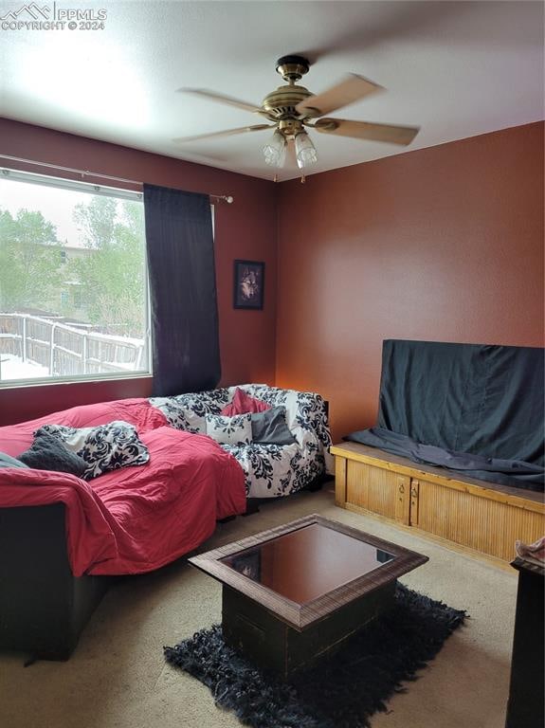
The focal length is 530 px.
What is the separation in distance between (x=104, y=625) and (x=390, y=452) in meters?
2.05

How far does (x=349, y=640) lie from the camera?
6.93ft

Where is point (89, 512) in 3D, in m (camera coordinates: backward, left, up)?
(-2.06, 0.72, -0.58)

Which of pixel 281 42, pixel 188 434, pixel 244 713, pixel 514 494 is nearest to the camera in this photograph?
pixel 244 713

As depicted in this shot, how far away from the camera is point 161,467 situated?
2850mm

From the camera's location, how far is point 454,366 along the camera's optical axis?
11.8 ft

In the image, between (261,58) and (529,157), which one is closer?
(261,58)

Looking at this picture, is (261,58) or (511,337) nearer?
(261,58)

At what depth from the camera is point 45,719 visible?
1.76 m

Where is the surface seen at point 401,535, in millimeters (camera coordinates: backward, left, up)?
(-3281, -801, -1063)

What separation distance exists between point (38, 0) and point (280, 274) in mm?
3148

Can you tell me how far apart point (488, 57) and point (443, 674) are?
2.65 meters

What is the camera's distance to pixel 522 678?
1.40 meters

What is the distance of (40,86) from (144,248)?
1.45 m

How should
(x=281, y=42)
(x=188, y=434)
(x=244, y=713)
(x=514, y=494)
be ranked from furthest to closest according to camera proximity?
(x=188, y=434), (x=514, y=494), (x=281, y=42), (x=244, y=713)

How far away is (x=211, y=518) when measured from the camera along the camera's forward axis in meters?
2.95

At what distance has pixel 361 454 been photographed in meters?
3.56

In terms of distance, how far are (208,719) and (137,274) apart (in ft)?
10.3

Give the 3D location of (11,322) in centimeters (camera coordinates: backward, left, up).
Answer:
(-353, 174, 28)

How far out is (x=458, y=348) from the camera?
11.8 feet

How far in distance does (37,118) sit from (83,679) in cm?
314

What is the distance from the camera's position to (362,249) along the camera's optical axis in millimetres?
4297

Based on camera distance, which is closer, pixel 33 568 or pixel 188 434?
pixel 33 568
